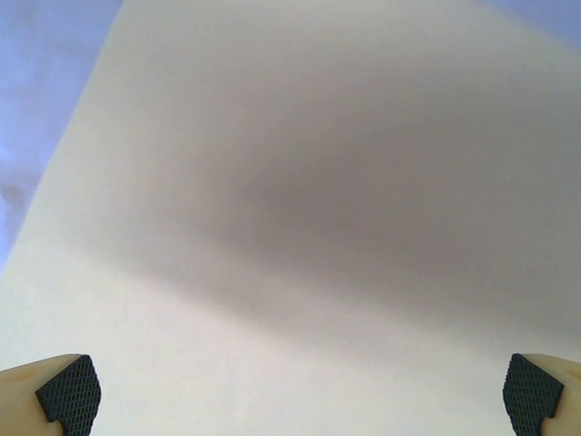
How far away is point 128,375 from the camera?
144 mm

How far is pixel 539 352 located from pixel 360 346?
2.05 inches

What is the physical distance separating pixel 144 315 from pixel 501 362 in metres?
0.113

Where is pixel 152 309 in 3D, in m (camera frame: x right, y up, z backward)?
(-0.046, -0.030, -0.141)

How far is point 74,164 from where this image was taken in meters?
0.142

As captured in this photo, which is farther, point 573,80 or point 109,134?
point 109,134

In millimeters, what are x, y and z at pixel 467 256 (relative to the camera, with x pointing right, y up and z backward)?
(52, -11, -124)

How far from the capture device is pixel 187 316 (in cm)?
13.9

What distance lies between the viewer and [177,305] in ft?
0.458

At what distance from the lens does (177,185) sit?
0.137 meters

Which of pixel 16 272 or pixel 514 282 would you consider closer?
pixel 514 282

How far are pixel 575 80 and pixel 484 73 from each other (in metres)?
0.025

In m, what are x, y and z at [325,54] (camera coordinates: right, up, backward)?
(0.010, 0.049, -0.127)

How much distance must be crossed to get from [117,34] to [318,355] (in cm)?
12.1

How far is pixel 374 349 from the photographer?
0.130 metres

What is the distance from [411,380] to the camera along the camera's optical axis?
5.08 inches

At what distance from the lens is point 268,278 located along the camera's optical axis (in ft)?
0.440

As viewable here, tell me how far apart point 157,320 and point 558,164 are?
13.2 centimetres

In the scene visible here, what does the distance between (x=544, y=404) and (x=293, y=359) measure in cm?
7.3

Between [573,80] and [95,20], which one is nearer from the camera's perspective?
[573,80]

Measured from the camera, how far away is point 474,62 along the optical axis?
0.120 meters
